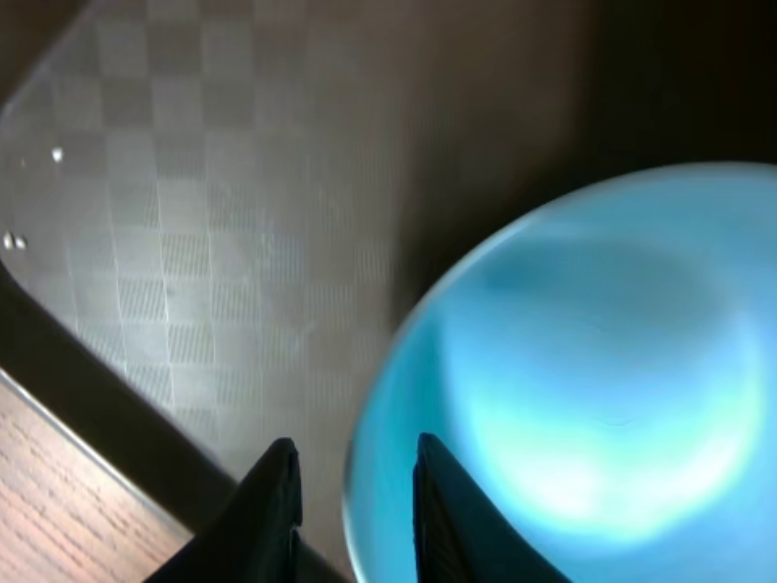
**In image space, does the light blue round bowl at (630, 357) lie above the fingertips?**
Yes.

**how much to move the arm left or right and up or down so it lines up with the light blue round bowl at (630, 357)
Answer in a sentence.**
Translate 71 millimetres to the right and 1 millimetre up.

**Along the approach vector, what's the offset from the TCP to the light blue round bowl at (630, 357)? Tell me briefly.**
The light blue round bowl at (630, 357): 41 millimetres.

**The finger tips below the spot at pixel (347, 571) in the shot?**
No.

